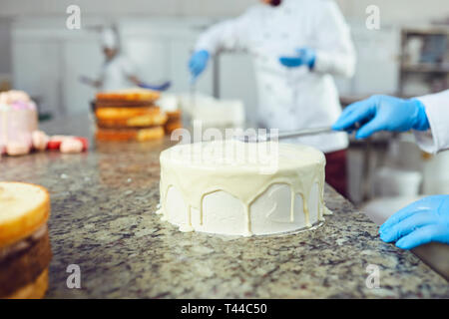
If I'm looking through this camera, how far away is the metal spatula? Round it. 107 centimeters.
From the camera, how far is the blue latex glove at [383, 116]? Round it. 110 centimeters.
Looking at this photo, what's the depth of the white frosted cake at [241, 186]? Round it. 91 centimeters.
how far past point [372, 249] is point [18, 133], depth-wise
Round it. 45 centimeters.
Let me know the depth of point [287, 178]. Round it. 92 centimeters.
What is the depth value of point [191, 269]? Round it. 85 centimeters.
